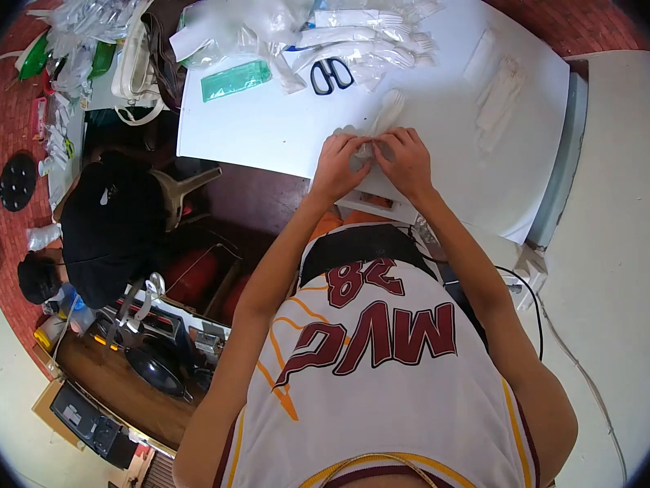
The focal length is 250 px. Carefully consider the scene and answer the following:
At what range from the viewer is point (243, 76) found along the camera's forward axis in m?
0.420

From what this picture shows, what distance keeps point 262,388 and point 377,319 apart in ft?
0.473

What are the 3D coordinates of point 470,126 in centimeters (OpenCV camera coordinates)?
(31.2, -25.3, 42.7)

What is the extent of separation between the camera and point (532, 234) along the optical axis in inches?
20.70

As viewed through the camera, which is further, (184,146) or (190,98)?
(184,146)

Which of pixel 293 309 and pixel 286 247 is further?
pixel 286 247

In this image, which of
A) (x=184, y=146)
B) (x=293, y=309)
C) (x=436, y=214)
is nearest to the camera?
(x=293, y=309)

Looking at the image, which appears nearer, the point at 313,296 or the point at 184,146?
the point at 313,296

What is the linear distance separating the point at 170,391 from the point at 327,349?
3.687 ft

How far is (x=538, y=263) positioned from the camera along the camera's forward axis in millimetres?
484

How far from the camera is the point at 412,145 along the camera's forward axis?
0.407 m

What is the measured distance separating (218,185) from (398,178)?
127.4cm

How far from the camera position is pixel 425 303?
11.57 inches

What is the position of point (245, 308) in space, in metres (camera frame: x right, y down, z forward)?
(-0.125, 0.102, 0.372)

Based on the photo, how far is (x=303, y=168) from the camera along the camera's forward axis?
20.36 inches

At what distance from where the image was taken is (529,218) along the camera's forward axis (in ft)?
1.657

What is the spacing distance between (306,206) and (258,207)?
1.071 metres

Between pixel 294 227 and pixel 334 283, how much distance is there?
132 millimetres

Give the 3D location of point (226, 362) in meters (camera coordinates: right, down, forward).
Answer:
(-0.133, 0.159, 0.291)

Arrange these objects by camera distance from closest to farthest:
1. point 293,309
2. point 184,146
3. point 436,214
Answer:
point 293,309 < point 436,214 < point 184,146

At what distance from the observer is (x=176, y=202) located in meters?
1.041

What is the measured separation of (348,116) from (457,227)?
298 mm

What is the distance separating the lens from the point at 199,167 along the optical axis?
138.8 centimetres
